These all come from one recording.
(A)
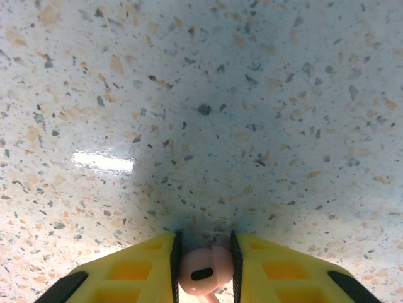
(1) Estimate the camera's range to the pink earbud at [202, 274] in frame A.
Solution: 8.2 cm
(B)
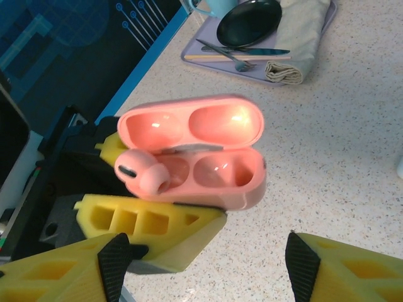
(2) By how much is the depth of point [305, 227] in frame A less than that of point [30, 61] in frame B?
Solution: 45.5 cm
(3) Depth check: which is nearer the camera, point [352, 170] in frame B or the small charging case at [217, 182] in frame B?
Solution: the small charging case at [217, 182] in frame B
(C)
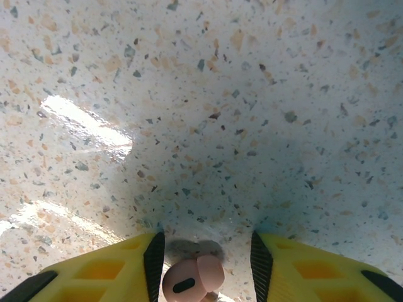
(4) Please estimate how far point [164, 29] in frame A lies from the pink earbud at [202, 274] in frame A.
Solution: 7.5 cm
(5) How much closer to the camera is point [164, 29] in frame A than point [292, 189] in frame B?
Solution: 31.3 cm
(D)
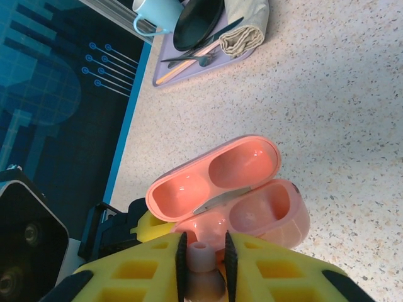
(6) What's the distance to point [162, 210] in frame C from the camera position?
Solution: 8.9 cm
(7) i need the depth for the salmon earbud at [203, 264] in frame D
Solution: 8.1 cm
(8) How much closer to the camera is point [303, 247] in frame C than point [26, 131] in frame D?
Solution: 49.6 cm
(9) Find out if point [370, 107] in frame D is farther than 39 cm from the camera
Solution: no
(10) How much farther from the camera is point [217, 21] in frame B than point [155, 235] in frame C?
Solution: 53.5 cm
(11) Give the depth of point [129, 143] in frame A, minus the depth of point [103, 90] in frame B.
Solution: -61.5 cm
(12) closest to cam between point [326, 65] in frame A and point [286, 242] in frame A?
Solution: point [326, 65] in frame A
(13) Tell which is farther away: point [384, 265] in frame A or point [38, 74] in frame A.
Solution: point [384, 265] in frame A
